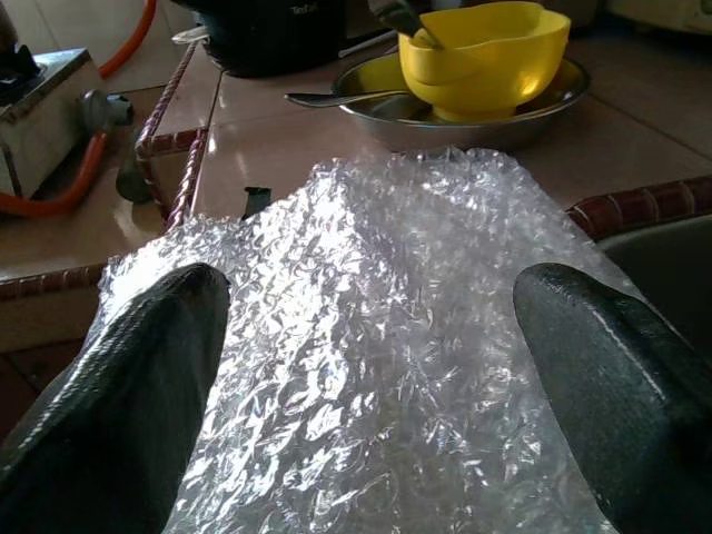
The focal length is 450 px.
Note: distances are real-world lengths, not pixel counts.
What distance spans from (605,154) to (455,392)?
21.6 centimetres

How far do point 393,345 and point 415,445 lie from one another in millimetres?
29

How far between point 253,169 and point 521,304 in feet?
0.729

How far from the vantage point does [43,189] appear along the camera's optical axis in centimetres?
53.7

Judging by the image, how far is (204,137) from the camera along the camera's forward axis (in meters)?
0.341

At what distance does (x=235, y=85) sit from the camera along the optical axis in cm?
44.5

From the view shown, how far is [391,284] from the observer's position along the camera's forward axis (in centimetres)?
13.9

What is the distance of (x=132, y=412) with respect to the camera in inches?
2.34

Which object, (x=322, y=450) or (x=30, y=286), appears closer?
(x=322, y=450)

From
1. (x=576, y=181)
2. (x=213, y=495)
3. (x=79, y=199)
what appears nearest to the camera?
(x=213, y=495)

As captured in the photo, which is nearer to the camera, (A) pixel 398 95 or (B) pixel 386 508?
(B) pixel 386 508

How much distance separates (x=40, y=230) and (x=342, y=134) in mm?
369

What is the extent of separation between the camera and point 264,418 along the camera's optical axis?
112 mm

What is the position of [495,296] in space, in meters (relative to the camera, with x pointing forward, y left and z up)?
(0.127, -0.041, -0.010)

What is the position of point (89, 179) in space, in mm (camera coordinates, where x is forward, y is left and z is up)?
(549, 325, 102)

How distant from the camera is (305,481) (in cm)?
9.7

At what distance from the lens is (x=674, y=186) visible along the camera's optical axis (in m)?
0.222

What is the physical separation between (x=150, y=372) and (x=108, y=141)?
66.8 cm

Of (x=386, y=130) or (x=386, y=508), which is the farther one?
(x=386, y=130)

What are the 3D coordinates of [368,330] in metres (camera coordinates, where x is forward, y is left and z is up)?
(0.126, -0.004, -0.019)

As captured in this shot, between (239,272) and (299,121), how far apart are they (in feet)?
0.671

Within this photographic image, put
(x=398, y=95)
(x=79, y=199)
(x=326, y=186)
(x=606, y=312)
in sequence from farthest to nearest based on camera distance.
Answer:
(x=79, y=199), (x=398, y=95), (x=326, y=186), (x=606, y=312)

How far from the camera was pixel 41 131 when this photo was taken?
552 millimetres
